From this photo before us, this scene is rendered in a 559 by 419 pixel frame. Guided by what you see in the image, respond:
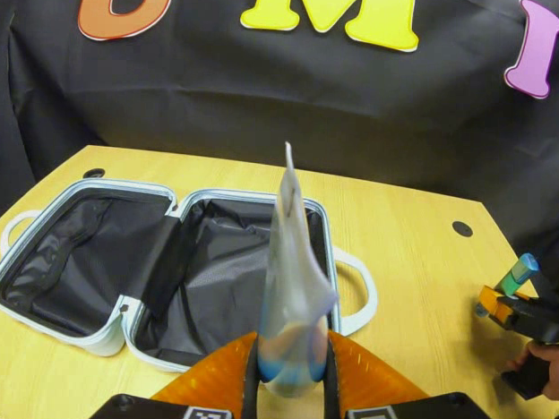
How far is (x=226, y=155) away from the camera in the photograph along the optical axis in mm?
625

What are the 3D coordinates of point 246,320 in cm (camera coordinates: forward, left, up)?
(31.7, 4.1, -15.3)

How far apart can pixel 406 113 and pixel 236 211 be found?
394 millimetres

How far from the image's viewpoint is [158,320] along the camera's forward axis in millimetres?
274

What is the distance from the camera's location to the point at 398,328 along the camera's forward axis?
1.088 ft

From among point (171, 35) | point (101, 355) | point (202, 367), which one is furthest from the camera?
point (171, 35)

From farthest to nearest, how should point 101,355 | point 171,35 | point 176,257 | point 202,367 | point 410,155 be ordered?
point 410,155, point 171,35, point 176,257, point 101,355, point 202,367

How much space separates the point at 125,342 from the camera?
260 mm

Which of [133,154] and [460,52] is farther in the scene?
[133,154]

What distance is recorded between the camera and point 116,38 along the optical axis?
0.44 m

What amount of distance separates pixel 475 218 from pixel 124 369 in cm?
75.3

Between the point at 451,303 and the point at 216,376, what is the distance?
1.386 ft

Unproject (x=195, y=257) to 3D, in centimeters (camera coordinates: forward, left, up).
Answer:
(38.0, 11.8, -7.6)

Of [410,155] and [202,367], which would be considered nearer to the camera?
[202,367]

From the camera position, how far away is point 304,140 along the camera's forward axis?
578 mm

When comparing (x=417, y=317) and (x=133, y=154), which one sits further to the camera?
(x=133, y=154)

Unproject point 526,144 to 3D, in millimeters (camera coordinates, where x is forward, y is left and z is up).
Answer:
(473, -590, 184)

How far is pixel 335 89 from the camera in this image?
1.605 feet

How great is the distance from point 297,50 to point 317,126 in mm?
182

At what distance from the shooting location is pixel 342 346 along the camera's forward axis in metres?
0.12

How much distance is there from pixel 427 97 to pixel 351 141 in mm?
194

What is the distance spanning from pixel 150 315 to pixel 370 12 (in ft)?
2.02

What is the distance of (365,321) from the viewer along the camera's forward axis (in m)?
0.32
